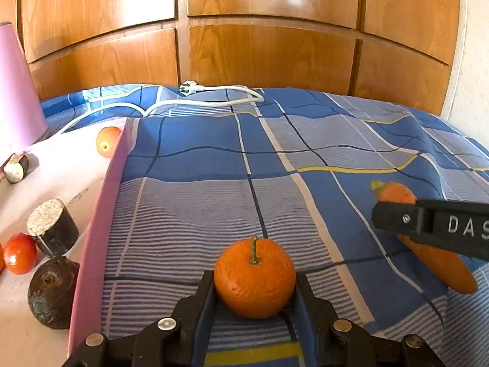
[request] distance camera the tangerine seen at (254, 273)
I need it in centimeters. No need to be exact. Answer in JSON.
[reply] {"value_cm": 10}
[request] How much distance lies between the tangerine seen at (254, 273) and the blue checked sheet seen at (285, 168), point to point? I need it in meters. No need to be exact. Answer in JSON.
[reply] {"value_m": 0.15}
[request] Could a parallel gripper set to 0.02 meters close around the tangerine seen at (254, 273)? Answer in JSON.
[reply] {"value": false}
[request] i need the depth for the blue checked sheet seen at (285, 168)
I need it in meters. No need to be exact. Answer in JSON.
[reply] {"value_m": 0.23}
